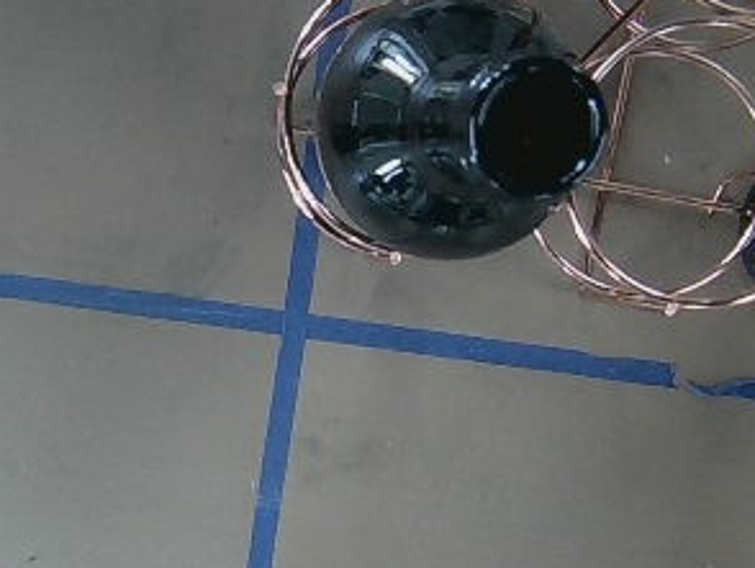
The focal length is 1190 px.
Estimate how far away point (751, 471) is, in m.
0.48
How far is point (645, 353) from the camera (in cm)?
47.7
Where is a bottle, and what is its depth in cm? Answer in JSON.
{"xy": [463, 124], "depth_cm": 22.4}
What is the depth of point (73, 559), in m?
0.49
